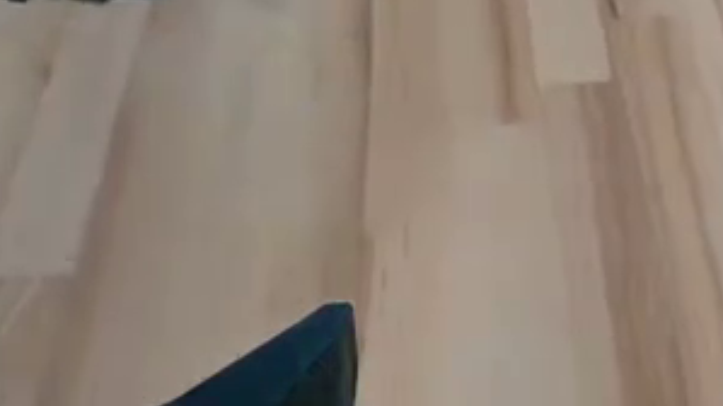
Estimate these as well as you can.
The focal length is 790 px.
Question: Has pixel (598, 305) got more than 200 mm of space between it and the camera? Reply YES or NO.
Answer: YES

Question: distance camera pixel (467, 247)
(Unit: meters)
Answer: 0.366 m

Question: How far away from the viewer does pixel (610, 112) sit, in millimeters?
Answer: 402 mm

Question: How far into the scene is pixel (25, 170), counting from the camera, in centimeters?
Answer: 43.5 cm

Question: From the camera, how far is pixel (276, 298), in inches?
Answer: 14.4 in

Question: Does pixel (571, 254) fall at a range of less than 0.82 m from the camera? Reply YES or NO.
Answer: YES

